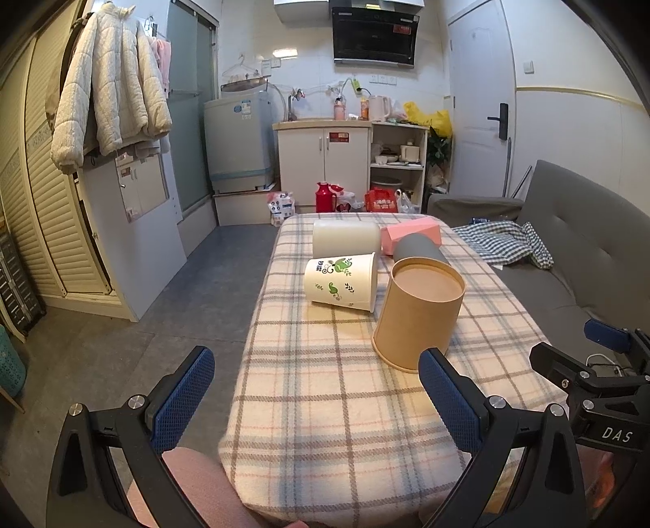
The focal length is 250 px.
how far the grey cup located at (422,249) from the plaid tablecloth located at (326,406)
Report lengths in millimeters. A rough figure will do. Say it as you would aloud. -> Two hundred twenty-three millimetres.
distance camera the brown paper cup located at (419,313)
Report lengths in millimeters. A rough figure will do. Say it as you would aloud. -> One hundred ninety-six millimetres.
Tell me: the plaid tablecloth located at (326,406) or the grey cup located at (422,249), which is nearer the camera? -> The plaid tablecloth.
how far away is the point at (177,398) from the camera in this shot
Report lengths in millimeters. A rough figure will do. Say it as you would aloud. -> Seventy millimetres.
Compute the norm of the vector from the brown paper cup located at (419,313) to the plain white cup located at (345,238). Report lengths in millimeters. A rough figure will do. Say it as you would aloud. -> One hundred ninety-one millimetres.
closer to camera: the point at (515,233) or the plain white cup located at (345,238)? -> The plain white cup located at (345,238).
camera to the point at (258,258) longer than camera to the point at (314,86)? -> Nope.
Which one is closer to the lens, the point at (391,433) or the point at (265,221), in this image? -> The point at (391,433).
